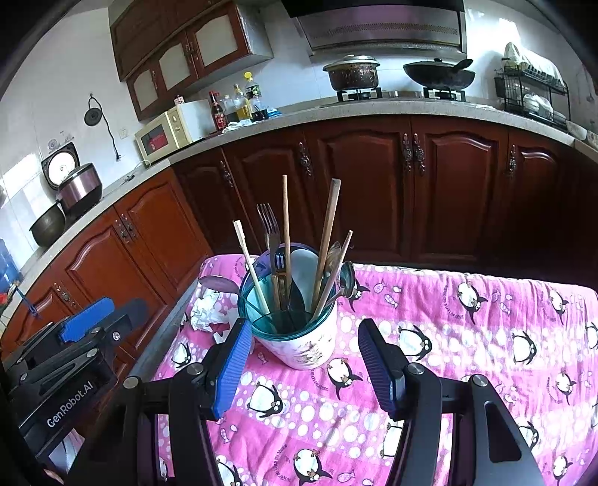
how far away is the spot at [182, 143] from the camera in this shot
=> The depth is 1149 millimeters.
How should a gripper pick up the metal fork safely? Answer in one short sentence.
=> Grip it gently below the tines and lift it straight up.
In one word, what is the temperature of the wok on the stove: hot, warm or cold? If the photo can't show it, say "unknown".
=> Unknown
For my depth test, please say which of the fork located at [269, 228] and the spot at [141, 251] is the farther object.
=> The spot at [141, 251] is more distant.
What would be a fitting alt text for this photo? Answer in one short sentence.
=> A robot gripper faces a container of utensils on a pink penguin-print cloth in a kitchen with dark wooden cabinets.
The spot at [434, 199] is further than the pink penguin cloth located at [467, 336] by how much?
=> 512 millimeters behind.
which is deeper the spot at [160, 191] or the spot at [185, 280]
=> The spot at [185, 280] is further away.
